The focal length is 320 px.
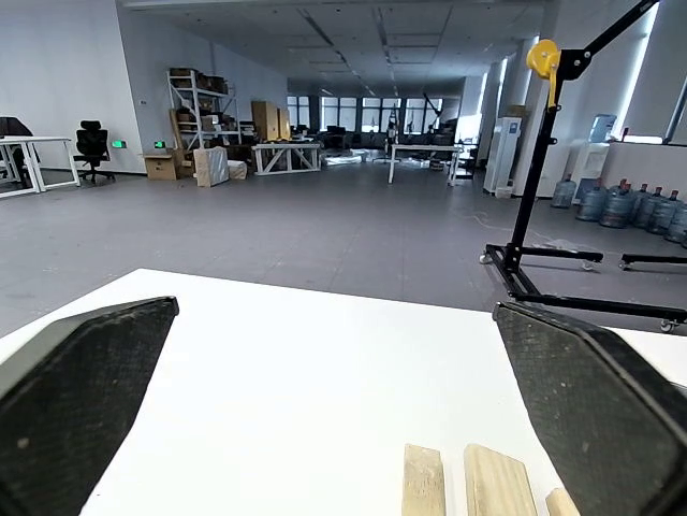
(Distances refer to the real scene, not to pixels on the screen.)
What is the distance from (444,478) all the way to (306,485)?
0.307 feet

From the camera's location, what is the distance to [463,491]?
0.215 meters

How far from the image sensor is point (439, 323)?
40.5cm

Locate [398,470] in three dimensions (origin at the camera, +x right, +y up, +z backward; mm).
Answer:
(39, -131, -228)

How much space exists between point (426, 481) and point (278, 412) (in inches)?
4.98

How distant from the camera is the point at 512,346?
9.1 cm

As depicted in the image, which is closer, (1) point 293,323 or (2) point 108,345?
(2) point 108,345

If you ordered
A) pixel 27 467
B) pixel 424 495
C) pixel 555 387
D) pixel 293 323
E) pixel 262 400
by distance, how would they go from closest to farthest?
pixel 27 467
pixel 555 387
pixel 424 495
pixel 262 400
pixel 293 323

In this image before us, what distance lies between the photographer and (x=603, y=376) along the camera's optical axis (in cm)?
6.1

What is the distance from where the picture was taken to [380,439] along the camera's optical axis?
0.252 m

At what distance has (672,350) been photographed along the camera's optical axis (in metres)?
0.370

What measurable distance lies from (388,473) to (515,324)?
18.3cm

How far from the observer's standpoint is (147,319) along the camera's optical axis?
0.084m

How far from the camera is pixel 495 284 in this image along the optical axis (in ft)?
7.459

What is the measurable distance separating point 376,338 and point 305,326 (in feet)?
0.280

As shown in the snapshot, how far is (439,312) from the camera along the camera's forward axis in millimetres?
426

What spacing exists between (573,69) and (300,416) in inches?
90.14

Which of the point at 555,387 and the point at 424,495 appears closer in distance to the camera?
the point at 555,387

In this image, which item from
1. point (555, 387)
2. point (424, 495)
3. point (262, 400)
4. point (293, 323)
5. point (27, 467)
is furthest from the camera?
point (293, 323)

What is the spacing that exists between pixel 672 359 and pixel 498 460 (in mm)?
284

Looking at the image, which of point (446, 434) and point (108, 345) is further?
point (446, 434)

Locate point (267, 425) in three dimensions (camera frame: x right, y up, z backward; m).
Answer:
(-0.060, -0.115, -0.263)

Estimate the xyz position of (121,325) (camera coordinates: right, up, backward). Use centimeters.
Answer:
(-5.0, -1.0, -7.4)
